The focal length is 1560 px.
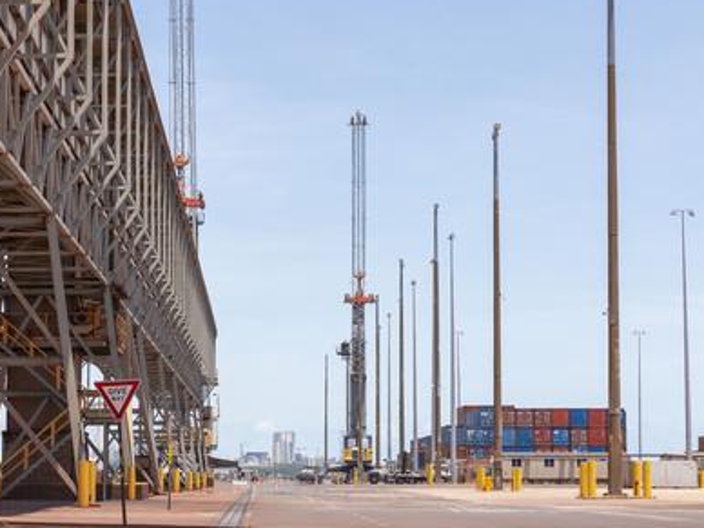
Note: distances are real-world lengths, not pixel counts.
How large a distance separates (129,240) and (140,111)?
4526 millimetres

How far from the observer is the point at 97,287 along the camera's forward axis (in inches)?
1825

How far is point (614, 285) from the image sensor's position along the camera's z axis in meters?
55.4

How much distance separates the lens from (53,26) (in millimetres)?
34198

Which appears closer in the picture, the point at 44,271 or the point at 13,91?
the point at 13,91

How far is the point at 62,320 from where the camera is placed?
38.3 m

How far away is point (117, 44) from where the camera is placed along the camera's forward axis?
45.1 metres

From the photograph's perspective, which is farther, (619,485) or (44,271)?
(619,485)

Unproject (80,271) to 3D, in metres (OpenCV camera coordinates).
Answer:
(-7.59, 0.20, 43.23)

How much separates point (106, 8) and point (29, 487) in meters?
15.0

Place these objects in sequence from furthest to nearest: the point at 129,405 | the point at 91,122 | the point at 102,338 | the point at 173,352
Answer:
the point at 173,352
the point at 102,338
the point at 91,122
the point at 129,405

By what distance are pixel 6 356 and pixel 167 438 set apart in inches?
1417

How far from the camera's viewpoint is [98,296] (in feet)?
153

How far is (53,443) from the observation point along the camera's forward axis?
4596 centimetres

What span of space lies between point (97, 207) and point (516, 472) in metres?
32.6

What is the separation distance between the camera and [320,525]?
31411 millimetres

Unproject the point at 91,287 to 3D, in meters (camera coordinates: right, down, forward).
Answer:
(-7.81, 0.71, 46.41)

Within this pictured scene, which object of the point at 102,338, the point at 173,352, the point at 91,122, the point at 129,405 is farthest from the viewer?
the point at 173,352

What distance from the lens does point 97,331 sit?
48.6m

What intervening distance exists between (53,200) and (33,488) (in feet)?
44.7

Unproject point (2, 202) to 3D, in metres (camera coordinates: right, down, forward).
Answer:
(-8.14, -1.44, 35.96)

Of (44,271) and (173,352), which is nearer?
(44,271)

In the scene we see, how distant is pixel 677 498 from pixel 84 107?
2987 cm
